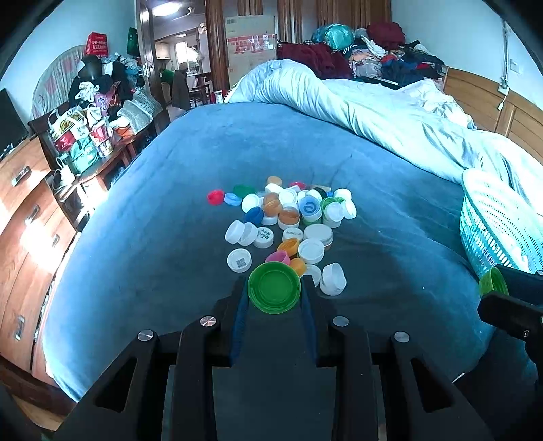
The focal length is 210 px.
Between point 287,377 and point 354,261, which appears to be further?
point 354,261

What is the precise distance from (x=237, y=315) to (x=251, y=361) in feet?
0.411

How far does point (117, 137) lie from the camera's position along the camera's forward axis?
104.6 centimetres

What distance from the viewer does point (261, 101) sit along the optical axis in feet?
3.423

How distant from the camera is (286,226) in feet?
0.989

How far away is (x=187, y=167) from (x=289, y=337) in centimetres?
45.4

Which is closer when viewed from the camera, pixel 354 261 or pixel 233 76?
pixel 354 261

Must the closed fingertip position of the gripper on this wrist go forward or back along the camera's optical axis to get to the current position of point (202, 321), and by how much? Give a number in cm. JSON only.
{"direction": "back", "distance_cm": 5.3}

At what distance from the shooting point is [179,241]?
0.296 metres

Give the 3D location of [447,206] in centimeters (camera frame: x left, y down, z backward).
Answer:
(-41.4, -5.6, -36.2)

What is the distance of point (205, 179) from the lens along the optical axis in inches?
16.75

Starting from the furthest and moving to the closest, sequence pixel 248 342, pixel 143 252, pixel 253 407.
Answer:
pixel 143 252, pixel 248 342, pixel 253 407

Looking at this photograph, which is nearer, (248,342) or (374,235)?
(248,342)

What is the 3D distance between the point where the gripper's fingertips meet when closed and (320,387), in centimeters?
12.4

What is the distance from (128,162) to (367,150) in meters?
1.392

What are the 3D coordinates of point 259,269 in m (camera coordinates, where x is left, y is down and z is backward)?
(0.007, 0.022, -0.116)

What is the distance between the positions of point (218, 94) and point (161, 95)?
0.922 m

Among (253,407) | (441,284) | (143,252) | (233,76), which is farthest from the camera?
(233,76)

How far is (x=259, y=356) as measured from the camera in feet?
0.577

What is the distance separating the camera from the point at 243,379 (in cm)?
15.9

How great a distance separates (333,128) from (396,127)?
0.788 feet

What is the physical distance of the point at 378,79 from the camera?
1.182 m

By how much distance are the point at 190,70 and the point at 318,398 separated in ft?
16.581

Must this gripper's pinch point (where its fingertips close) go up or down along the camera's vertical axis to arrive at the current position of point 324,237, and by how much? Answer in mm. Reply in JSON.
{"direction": "up", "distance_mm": 24}

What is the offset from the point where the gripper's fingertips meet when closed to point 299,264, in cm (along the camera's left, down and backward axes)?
(-3.1, 0.5, -10.4)

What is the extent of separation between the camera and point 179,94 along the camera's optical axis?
290.6cm

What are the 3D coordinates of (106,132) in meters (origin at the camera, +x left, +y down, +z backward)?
(1.080, -0.637, -0.928)
